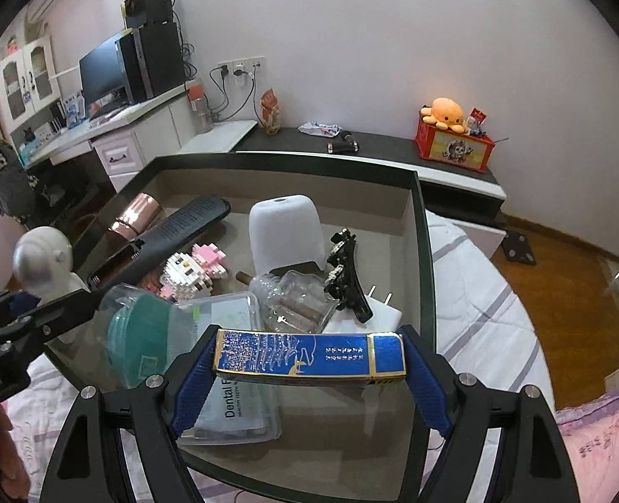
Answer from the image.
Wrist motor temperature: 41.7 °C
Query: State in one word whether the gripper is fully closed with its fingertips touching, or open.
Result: Open
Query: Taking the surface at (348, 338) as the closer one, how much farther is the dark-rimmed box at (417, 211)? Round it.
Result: Close to 8 centimeters.
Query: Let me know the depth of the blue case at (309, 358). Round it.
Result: It's about 9 centimeters away.
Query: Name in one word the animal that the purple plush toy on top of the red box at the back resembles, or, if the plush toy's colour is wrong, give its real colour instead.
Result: Orange
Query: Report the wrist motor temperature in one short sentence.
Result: The wrist motor temperature is 41.7 °C.
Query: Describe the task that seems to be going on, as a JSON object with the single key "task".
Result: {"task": "moving a small blue and gold box into or out of a bin of assorted items"}
